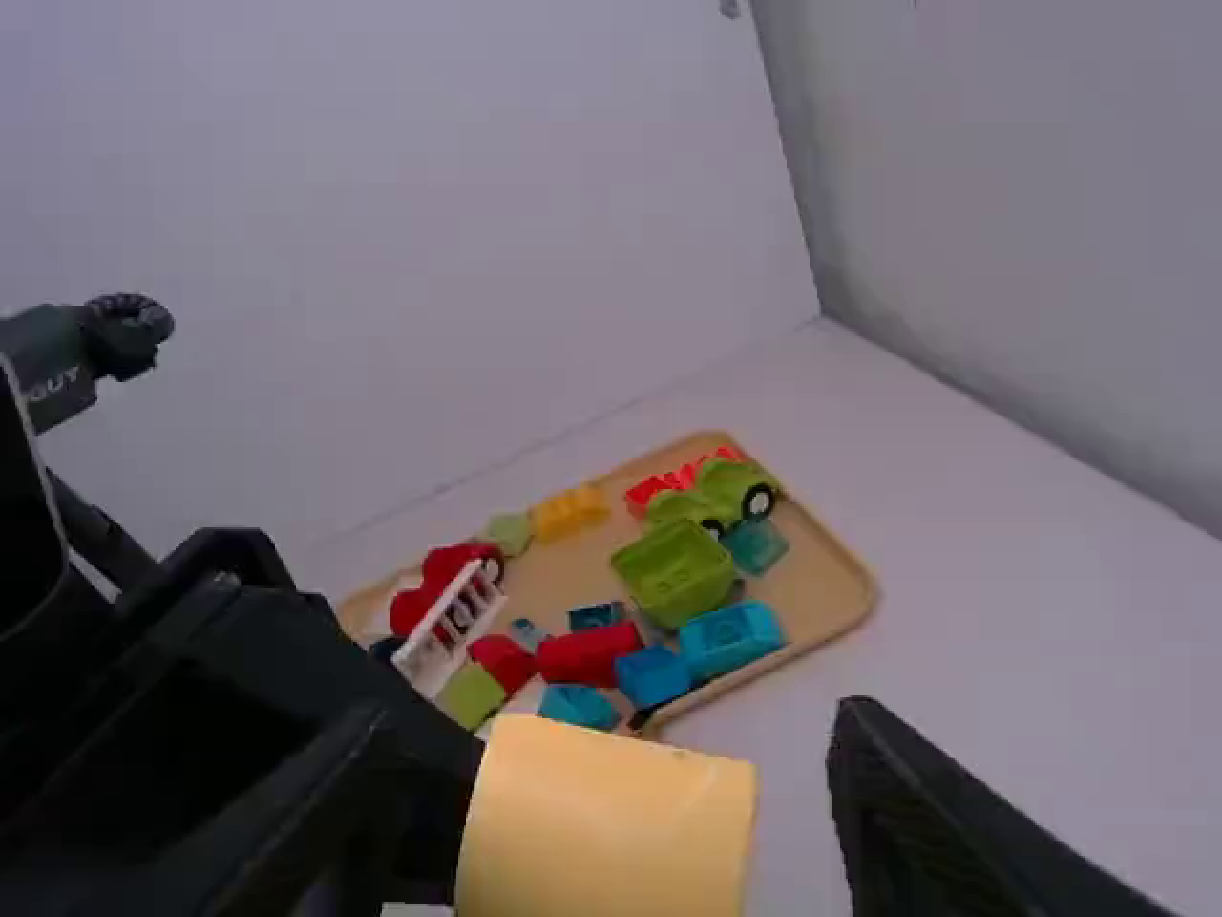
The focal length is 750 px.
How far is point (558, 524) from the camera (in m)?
0.61
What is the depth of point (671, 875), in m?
0.08
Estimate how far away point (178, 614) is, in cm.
12.5
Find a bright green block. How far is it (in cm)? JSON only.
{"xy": [472, 696], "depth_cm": 47.1}
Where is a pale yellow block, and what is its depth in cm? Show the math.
Pixel: (592, 822)
Edge pixels: (468, 816), (753, 816)
Apparent span = 753 - 468 = 285 px
Physical span ~ 3.2 cm
Depth = focal length * physical span / apparent span = 750 * 3.2 / 285 = 8.4 cm
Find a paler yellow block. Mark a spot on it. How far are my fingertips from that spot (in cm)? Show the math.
Where the fingertips would meet: at (618, 742), depth ~ 9.5 cm
Paler yellow block: at (558, 516), depth ~ 61.2 cm
Forward = object depth - fingertip depth = 61.2 - 9.5 = 51.7 cm
Right of the fingertips ~ -4.5 cm
Down from the fingertips ~ 0.5 cm
Straight-line distance = sqrt(forward**2 + right**2 + down**2) = sqrt(51.7**2 + (-4.5)**2 + 0.5**2) = 51.9 cm
